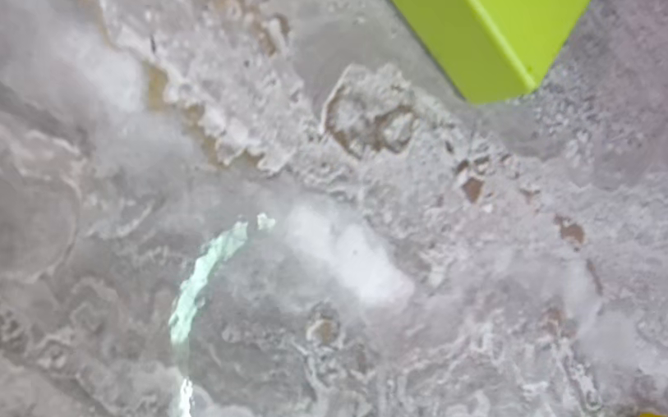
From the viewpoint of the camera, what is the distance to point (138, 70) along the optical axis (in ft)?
0.289

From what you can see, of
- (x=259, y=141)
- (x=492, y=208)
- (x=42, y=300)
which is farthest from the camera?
(x=492, y=208)

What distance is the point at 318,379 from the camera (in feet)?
0.356

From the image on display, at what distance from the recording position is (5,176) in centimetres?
7.5

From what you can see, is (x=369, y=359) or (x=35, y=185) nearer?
(x=35, y=185)

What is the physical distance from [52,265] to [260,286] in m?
0.038

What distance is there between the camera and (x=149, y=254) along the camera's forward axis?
8.8cm

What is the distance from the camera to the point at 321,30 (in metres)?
0.109

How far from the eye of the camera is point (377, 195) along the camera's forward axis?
0.385 feet

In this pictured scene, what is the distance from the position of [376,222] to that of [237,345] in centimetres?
3.7

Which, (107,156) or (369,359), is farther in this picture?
(369,359)

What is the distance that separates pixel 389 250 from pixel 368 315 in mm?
13

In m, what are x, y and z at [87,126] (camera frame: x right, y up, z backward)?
(-0.038, 0.013, -0.083)

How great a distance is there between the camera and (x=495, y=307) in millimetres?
138

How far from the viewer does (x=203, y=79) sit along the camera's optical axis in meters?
0.095

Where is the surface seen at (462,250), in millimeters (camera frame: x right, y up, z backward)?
(26, -9, -131)

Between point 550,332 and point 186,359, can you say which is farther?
point 550,332

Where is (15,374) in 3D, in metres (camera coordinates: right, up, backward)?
(-0.048, -0.023, -0.074)

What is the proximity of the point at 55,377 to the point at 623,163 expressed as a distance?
14.3 cm

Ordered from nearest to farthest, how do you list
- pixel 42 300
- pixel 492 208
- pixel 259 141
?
pixel 42 300 < pixel 259 141 < pixel 492 208

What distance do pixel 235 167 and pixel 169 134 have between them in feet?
0.043

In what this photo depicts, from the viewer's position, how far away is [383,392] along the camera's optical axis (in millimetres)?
118

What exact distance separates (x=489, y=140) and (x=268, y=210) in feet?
0.182
